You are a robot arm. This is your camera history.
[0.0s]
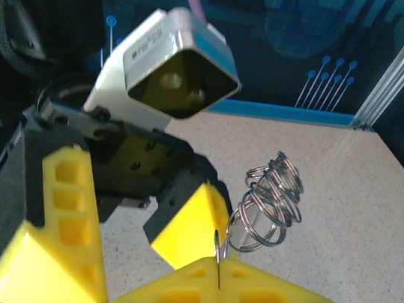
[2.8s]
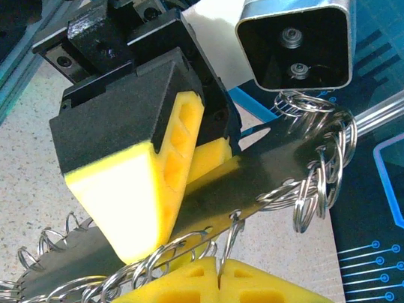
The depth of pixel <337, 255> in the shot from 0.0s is 44.0 centimeters.
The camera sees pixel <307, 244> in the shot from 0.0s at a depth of 44.4 centimeters.
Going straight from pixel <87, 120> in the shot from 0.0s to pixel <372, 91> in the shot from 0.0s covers 79.2 centimeters.
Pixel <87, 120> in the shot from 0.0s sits 14.4 centimeters from the camera.
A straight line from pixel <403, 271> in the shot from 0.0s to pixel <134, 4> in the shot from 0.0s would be 64.7 centimeters long.
